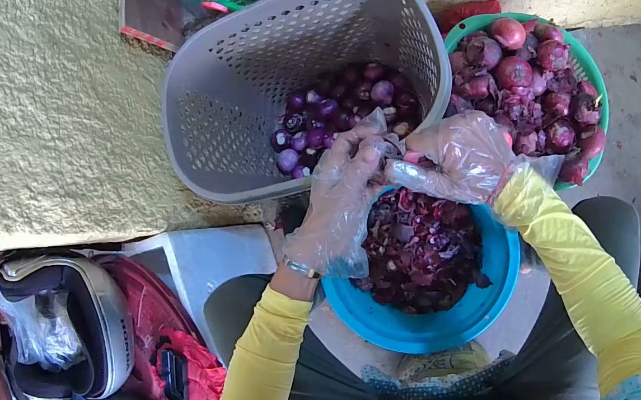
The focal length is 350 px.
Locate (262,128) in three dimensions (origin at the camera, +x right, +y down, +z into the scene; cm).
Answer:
(-15.0, -18.1, 86.5)

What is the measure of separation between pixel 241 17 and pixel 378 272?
1.936ft

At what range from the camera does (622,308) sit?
22.2 centimetres

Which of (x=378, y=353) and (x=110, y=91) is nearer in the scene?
(x=110, y=91)

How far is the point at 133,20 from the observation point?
46.8 cm

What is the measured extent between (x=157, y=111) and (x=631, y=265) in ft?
2.505

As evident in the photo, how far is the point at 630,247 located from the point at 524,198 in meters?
0.181

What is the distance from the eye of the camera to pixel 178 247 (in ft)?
1.849

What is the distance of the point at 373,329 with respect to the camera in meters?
0.676

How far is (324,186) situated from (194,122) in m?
0.369

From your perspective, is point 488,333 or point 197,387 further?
point 488,333

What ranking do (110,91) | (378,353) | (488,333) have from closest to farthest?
(110,91), (488,333), (378,353)

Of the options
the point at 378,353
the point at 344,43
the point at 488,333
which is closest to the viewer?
the point at 344,43

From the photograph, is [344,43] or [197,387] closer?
[197,387]

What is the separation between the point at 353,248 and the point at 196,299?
351 millimetres

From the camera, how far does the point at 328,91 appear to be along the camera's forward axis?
81.8 centimetres

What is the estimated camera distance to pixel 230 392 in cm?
33.5

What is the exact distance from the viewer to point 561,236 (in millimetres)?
271

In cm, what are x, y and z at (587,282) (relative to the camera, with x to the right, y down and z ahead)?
(25.1, 8.4, 25.2)

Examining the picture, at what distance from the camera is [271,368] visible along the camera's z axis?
1.122 feet

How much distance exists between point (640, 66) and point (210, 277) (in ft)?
4.043

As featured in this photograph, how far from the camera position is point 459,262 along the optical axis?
0.715 meters

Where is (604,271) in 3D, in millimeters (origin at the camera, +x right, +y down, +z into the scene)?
(267, 75, 244)
